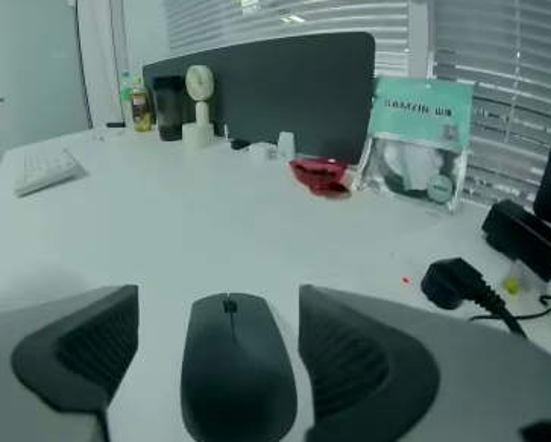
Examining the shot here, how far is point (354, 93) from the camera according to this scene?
0.362m

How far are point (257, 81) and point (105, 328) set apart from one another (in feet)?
1.671

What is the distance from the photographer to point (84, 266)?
0.180m

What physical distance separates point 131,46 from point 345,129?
3.399 ft

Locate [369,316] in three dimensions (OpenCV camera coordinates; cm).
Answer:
(2.7, 2.7, 6.5)

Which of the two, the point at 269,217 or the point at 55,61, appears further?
the point at 55,61

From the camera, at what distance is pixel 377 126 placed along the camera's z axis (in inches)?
14.20

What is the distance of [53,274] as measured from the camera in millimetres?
161

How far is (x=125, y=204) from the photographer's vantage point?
11.26 inches

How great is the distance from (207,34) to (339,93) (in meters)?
0.453

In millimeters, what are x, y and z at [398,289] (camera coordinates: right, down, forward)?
(108, 61, 202)

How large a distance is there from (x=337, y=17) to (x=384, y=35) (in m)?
0.099

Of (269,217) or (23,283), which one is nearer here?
(23,283)

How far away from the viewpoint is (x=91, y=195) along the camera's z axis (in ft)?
0.972

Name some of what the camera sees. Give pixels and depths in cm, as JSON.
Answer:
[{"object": "mouse", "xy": [237, 377], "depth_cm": 10.5}]

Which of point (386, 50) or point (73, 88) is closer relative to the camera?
point (386, 50)

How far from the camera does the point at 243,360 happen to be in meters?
0.113

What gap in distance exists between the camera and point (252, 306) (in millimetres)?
160
